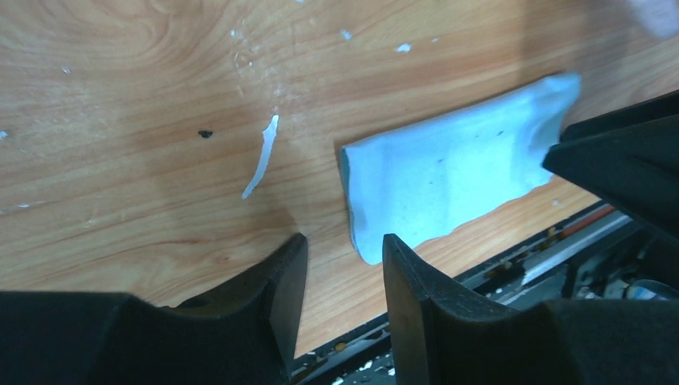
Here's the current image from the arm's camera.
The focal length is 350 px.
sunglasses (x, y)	can't see any sunglasses
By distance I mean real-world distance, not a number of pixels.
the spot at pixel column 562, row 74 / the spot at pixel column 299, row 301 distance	17.8 cm
